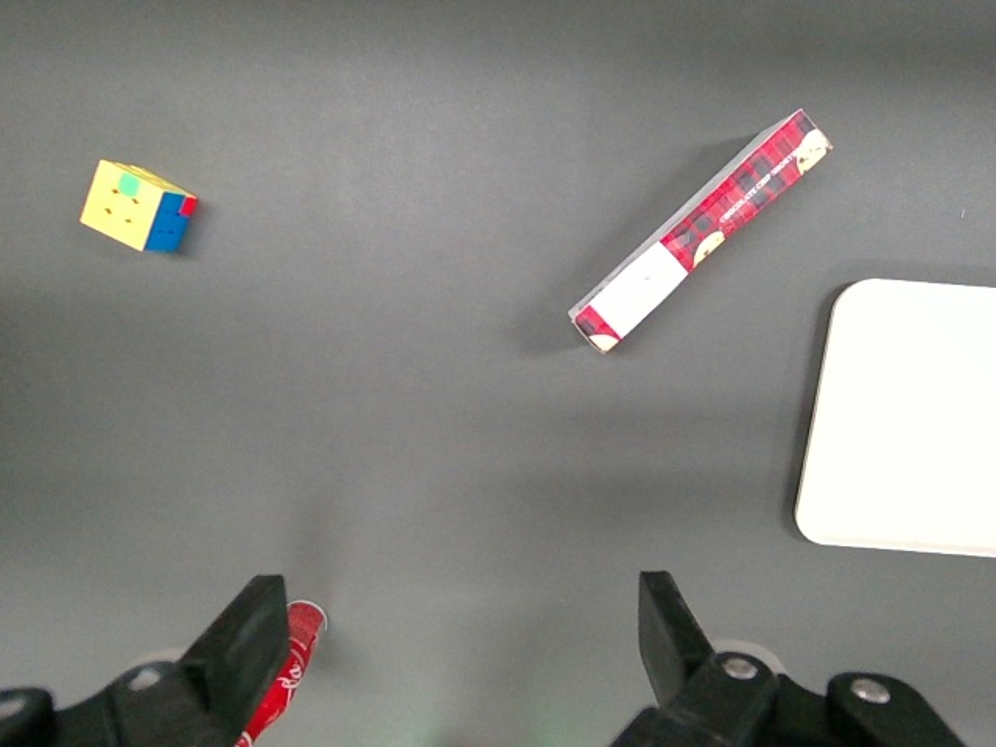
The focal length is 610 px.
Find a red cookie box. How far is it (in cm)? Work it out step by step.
Position in the image: (699, 234)
Endpoints: (582, 335), (815, 124)
Apparent size = sqrt((815 - 582)**2 + (335 - 124)**2) = 314 px
Real size ~ 23.5 cm
Distance = focal length * real size / apparent size = 610 * 23.5 / 314 = 45.7 cm
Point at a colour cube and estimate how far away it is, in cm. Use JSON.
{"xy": [140, 209], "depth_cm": 49.5}
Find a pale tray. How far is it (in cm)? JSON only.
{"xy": [909, 413], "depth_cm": 58.4}
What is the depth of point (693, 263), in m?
0.473
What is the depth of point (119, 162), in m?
0.542
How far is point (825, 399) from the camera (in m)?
0.581
